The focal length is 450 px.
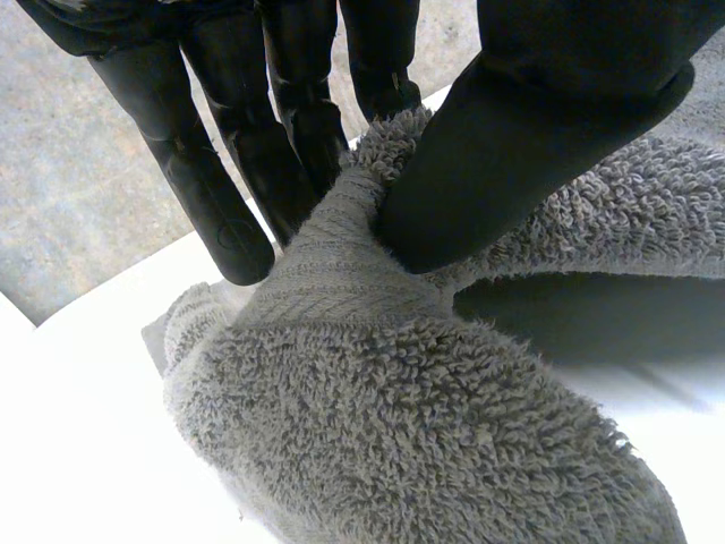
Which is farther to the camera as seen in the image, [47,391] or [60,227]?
[60,227]

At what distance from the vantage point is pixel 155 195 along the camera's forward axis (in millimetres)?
651

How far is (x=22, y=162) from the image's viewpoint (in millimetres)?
584

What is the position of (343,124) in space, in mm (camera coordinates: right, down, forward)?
(-32, -244, 713)

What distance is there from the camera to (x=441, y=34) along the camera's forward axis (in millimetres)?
720

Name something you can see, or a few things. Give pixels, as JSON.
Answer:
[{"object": "table", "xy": [69, 452]}, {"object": "towel", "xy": [420, 431]}]

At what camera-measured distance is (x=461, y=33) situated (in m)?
0.730

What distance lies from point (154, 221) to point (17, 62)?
9.70 inches

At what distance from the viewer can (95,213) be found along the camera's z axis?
2.073 ft

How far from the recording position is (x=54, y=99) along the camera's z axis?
574 millimetres

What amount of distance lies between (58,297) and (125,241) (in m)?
0.125

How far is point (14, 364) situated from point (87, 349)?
15.4cm

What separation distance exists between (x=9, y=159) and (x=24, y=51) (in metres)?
0.136

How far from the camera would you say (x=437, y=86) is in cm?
74.3

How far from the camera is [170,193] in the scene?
657 mm

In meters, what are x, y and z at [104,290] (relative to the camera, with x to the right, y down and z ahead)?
(-0.362, 0.021, 0.619)
